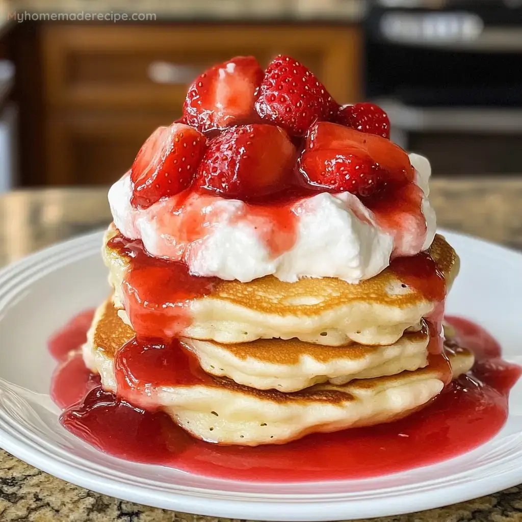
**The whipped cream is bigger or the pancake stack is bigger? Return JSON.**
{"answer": "pancake stack"}

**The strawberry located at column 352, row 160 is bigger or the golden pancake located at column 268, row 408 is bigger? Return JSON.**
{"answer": "golden pancake"}

